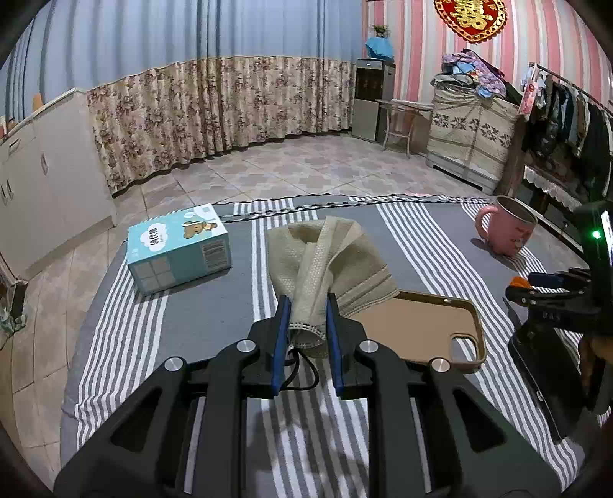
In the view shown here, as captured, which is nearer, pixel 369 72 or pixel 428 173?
pixel 428 173

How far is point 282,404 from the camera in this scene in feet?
0.451

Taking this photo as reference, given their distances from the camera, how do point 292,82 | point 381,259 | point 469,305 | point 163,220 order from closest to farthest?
point 381,259, point 469,305, point 163,220, point 292,82

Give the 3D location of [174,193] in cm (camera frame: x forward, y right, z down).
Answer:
(145.2, -92.0, -35.5)

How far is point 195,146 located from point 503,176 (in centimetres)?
281.4

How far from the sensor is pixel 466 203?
36.6 cm

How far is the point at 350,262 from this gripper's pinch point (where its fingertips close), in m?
0.035

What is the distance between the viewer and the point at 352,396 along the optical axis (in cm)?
6.2

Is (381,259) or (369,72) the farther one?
(369,72)

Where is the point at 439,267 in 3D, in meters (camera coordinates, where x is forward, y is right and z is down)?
(0.247, 0.157, 0.028)

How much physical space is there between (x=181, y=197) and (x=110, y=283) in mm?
1371

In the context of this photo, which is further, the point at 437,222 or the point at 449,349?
the point at 437,222

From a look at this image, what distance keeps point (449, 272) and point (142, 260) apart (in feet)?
1.069

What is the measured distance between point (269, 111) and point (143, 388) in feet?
8.223

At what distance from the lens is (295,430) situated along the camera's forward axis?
122 millimetres

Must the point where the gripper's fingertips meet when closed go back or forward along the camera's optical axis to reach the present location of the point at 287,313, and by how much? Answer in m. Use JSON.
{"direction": "back", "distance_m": 0.025}

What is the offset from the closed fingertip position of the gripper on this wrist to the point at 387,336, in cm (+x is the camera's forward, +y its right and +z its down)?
(5.0, 6.8, 4.3)

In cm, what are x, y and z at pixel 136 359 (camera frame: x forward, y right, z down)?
(14.5, -14.5, 9.9)

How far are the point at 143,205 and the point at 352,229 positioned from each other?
1668 mm

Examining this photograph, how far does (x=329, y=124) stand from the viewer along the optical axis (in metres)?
2.588

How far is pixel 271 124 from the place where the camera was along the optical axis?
2.217 metres

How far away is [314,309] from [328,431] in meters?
0.096

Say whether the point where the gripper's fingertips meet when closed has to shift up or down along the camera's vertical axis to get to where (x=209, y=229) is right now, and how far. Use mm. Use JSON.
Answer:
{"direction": "up", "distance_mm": 50}

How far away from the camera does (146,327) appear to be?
174 mm

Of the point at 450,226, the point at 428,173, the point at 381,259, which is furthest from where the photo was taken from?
the point at 428,173

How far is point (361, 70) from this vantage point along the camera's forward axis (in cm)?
214.3

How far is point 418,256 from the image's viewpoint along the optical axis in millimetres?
264
